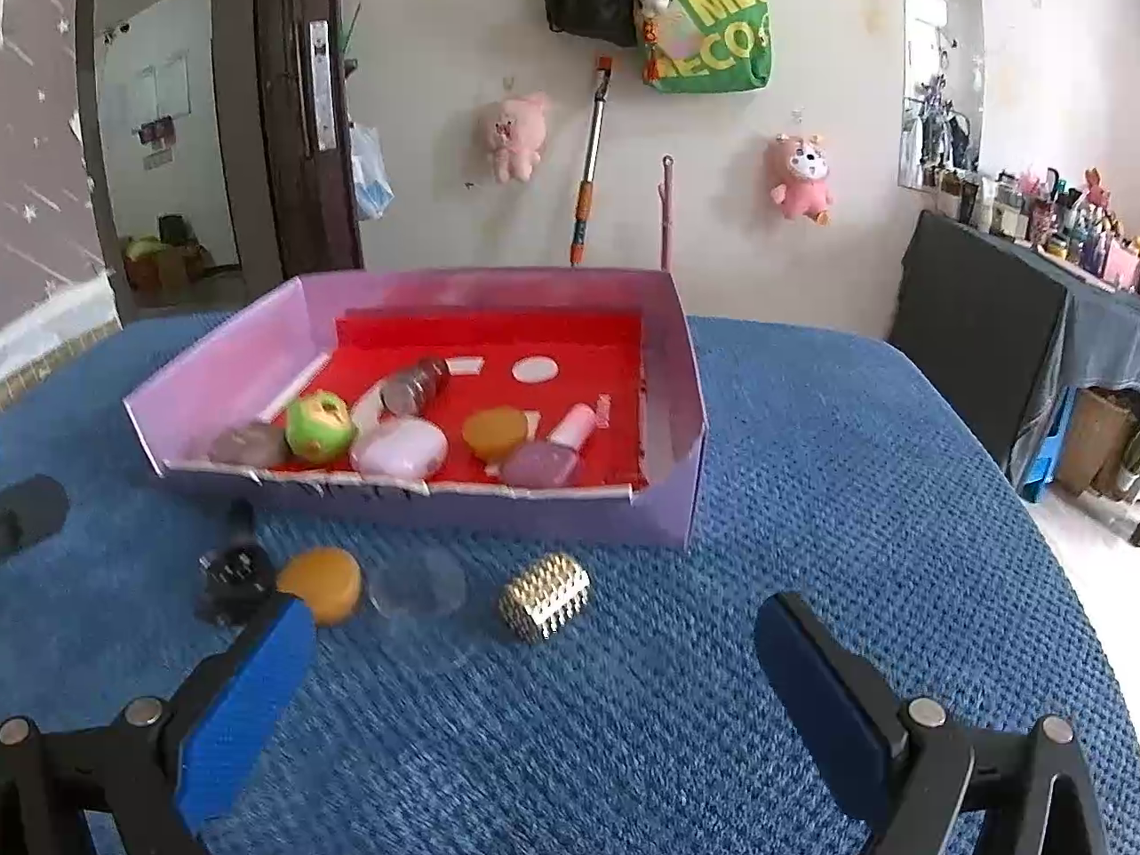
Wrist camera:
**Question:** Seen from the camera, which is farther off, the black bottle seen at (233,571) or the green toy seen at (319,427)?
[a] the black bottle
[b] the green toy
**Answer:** [b] the green toy

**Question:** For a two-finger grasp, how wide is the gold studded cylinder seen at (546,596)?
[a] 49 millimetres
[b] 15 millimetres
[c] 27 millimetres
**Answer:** [c] 27 millimetres

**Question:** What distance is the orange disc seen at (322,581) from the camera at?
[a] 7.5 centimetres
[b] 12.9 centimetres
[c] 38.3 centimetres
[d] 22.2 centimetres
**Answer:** [d] 22.2 centimetres

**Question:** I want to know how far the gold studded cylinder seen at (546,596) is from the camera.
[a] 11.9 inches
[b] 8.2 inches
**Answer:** [b] 8.2 inches

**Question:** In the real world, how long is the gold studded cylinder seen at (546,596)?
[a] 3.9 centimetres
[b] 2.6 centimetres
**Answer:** [a] 3.9 centimetres

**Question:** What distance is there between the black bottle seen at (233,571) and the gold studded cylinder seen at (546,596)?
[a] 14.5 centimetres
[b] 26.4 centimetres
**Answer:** [a] 14.5 centimetres

